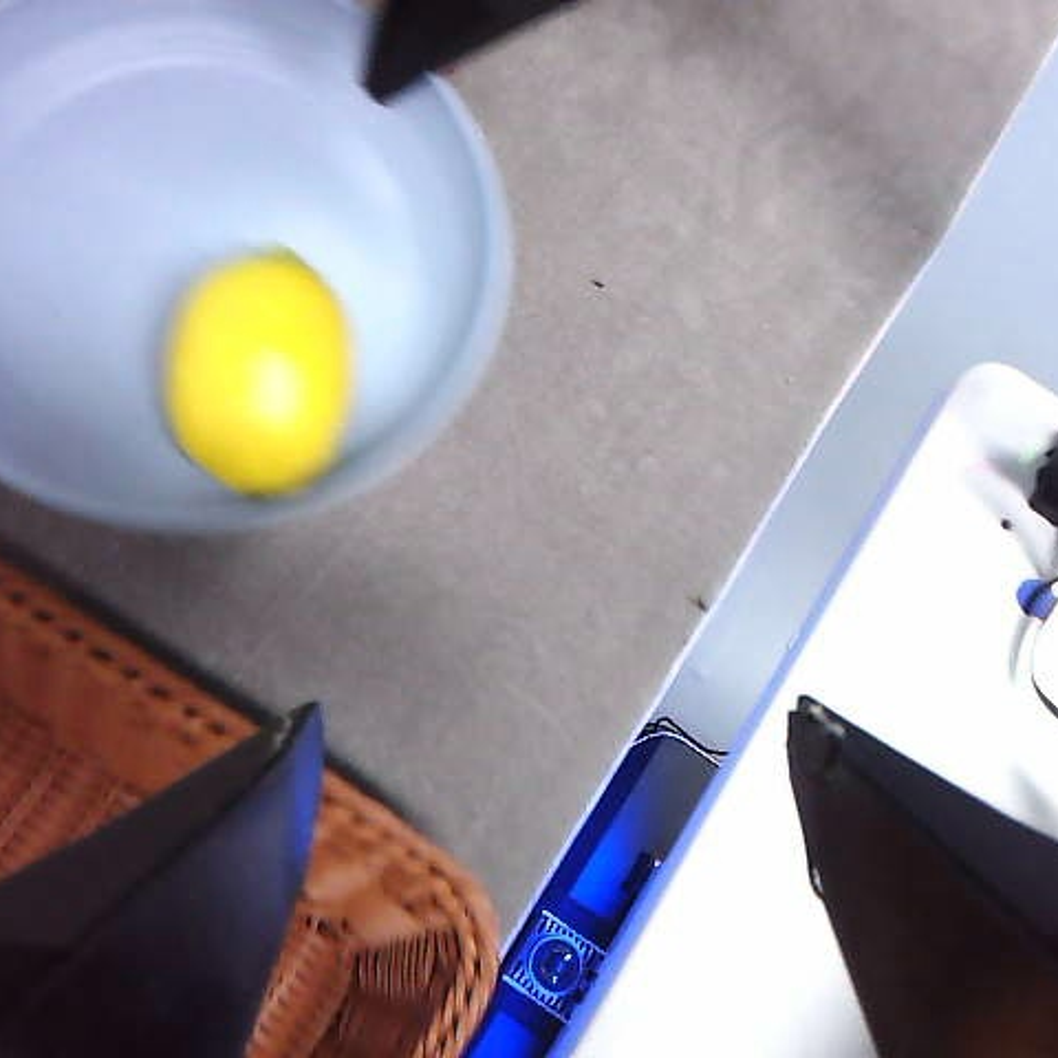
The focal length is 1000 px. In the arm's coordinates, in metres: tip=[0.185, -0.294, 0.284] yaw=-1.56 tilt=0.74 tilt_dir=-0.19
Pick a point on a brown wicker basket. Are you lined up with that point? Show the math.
Brown wicker basket: at (1, 726)
Going straight down, the gripper lands at: (445, 844)
Gap right in the image ≈ -0.156 m
Gap up in the image ≈ 0.042 m
Image right, in the arm's axes = (cos(yaw), sin(yaw)) = (cos(-1.56), sin(-1.56)) = (0.011, -1.000)
Image up, in the arm's axes = (-sin(yaw), cos(yaw)) = (1.000, 0.011)
Move = gap right · image right + gap up · image up = -0.156 · (0.011, -1.000) + 0.042 · (1.000, 0.011) = (0.040, 0.156) m
New position = tip + move = (0.185, -0.294) + (0.040, 0.156) = (0.225, -0.138) m
Distance to move = √(0.040² + 0.156²) = 0.161 m
Lined up (within 0.02 m)? 0.161 ≥ 0.02, so no
